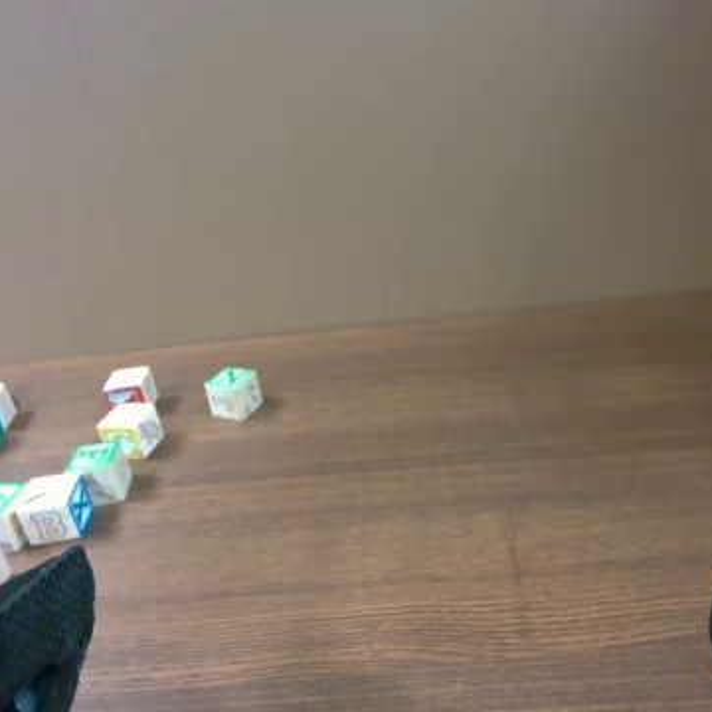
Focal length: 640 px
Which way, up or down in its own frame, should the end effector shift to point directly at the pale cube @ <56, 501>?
Down
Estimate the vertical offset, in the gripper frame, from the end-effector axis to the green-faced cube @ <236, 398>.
Down 6.4 inches
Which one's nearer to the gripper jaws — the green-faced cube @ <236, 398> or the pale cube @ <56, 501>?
The pale cube
